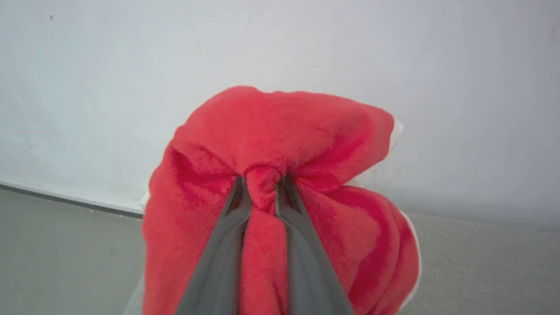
In camera coordinates, the spot at (145, 22) has a depth of thirty-two centimetres.
Measured from the camera, the farther of the spot at (79, 70) and the grey floor located at (32, 247) is the grey floor located at (32, 247).
Between the spot at (410, 38) and the grey floor located at (32, 247), the distance is one hundred five centimetres.
